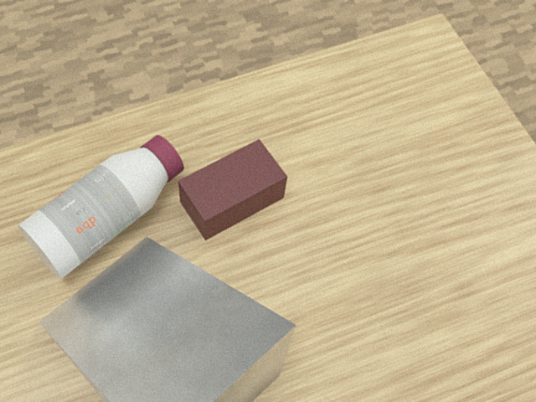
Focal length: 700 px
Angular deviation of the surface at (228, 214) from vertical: 0°
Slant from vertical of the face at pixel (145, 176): 50°
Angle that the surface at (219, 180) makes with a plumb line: 90°
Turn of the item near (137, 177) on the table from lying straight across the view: 45°
